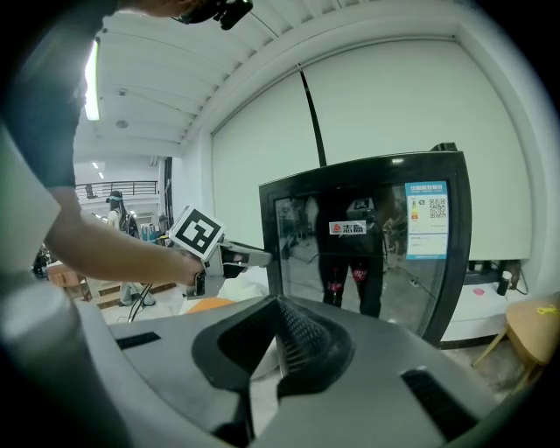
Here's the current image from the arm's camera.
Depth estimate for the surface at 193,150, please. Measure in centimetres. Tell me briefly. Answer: Maybe 185.5 cm.
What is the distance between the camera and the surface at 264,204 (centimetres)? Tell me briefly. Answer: Looks like 28.2 cm.
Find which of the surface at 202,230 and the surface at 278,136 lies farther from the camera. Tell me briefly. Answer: The surface at 278,136 is further.
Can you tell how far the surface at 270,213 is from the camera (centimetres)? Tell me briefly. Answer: Roughly 27.6 cm.
